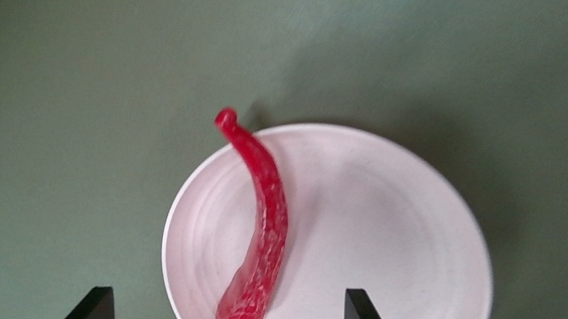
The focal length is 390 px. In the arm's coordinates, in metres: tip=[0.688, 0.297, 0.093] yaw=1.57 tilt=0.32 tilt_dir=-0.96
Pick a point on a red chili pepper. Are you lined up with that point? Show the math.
Red chili pepper: pixel (258, 241)
Spot straight below the gripper: (268, 226)
Error right in the picture ≈ -0.006 m
Error up in the picture ≈ -0.012 m
Picture right, in the arm's axes = (cos(yaw), sin(yaw)) = (cos(1.57), sin(1.57)) = (0.001, 1.000)
Picture up, in the arm's axes = (-sin(yaw), cos(yaw)) = (-1.000, 0.001)
Move = error right × picture right + error up × picture up = -0.006 × (0.001, 1.000) + (-0.012) × (-1.000, 0.001) = (0.012, -0.006) m
Target = tip + move = (0.688, 0.297) + (0.012, -0.006) = (0.700, 0.291) m
Distance to move = √(0.012² + (-0.006)²) = 0.013 m
Lined up (within 0.02 m)? 0.013 < 0.02, so yes
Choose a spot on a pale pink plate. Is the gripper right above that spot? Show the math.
Pale pink plate: pixel (384, 235)
Spot straight below the gripper: (268, 226)
Error right in the picture ≈ 0.067 m
Error up in the picture ≈ -0.015 m
Picture right, in the arm's axes = (cos(yaw), sin(yaw)) = (cos(1.57), sin(1.57)) = (0.001, 1.000)
Picture up, in the arm's axes = (-sin(yaw), cos(yaw)) = (-1.000, 0.001)
Move = error right × picture right + error up × picture up = 0.067 × (0.001, 1.000) + (-0.015) × (-1.000, 0.001) = (0.015, 0.067) m
Target = tip + move = (0.688, 0.297) + (0.015, 0.067) = (0.703, 0.364) m
Distance to move = √(0.015² + 0.067²) = 0.069 m
Lined up (within 0.02 m)? 0.069 ≥ 0.02, so no
